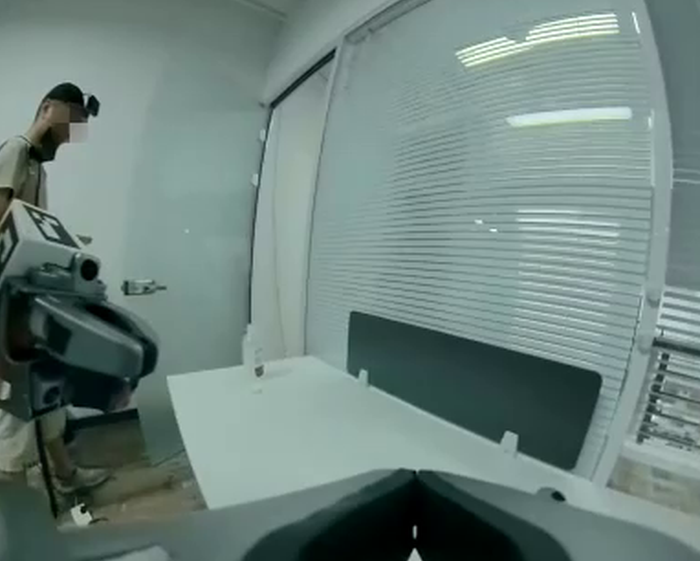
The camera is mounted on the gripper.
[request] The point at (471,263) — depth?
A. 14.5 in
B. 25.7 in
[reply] B
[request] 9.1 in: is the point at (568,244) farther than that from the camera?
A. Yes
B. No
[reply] A
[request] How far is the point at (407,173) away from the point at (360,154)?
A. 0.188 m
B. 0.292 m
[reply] B
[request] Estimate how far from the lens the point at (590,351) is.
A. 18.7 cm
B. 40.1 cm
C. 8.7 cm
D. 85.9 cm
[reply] B
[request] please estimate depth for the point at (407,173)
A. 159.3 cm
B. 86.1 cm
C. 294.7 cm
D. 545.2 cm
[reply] B
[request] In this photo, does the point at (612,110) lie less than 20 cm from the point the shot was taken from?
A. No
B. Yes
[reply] A
